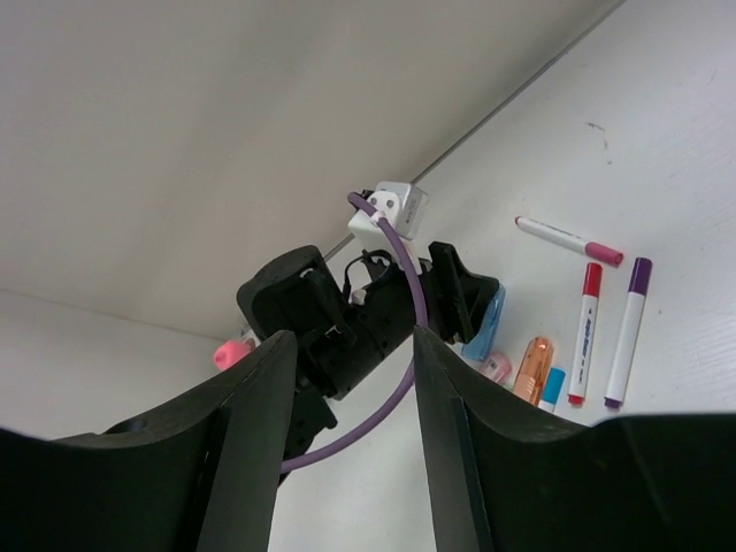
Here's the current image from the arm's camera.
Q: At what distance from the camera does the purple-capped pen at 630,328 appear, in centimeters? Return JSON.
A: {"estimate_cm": 35.5}
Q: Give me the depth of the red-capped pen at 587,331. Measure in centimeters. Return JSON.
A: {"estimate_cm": 38.2}
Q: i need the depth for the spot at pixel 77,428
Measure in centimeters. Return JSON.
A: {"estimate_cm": 79.6}
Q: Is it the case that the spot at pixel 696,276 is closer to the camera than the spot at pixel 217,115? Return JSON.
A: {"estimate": true}
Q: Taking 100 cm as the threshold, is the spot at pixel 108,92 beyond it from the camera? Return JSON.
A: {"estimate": false}
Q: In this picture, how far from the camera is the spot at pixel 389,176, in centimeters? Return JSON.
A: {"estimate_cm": 70.0}
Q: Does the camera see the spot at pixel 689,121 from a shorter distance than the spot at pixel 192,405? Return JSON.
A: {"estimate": false}
